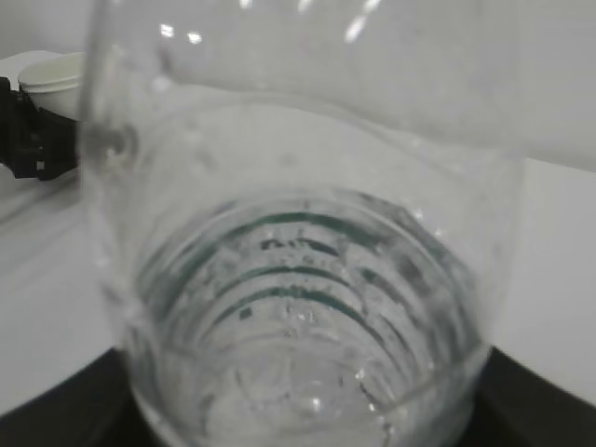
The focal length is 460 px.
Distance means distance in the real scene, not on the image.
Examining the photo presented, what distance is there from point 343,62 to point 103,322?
0.855 ft

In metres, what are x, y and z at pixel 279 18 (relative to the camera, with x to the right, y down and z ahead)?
(-0.017, -0.154, 0.375)

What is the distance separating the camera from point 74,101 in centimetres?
36.1

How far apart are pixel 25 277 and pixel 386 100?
29.5cm

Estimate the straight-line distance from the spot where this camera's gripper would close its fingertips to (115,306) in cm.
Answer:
19.4

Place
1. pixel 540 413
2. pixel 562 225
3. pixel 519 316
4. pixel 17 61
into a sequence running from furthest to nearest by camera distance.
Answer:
pixel 17 61 > pixel 562 225 > pixel 519 316 > pixel 540 413

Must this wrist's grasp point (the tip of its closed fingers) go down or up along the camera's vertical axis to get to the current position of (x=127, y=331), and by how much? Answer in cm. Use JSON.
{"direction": "down", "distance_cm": 4.5}

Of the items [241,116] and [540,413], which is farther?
[241,116]

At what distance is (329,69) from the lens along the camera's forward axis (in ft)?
1.241

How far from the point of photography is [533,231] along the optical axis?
31.7cm

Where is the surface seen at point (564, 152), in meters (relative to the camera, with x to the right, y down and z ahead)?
(0.219, -0.045, 0.382)

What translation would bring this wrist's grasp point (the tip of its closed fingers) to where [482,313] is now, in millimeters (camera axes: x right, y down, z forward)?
(105, 36, 142)

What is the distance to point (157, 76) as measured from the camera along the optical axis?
0.389m

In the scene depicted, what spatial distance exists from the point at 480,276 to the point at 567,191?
0.125 meters

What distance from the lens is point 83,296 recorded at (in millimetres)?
288

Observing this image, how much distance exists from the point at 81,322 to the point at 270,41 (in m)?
0.254

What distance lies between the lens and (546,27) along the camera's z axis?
1.112ft

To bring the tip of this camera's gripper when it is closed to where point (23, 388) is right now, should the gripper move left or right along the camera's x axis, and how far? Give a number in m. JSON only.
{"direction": "left", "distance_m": 0.141}

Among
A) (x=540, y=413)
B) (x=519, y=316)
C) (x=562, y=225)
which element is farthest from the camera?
(x=562, y=225)

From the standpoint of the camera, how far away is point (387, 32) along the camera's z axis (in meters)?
0.363

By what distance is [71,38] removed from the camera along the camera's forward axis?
69.8cm

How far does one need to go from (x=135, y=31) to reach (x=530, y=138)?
346mm

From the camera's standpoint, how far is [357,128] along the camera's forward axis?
38.3 centimetres

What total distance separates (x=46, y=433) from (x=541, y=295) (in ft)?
0.896

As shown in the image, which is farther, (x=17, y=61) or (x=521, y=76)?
(x=17, y=61)

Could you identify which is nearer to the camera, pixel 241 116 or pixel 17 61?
pixel 241 116

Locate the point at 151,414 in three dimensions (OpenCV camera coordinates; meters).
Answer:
(-0.028, 0.038, 0.085)
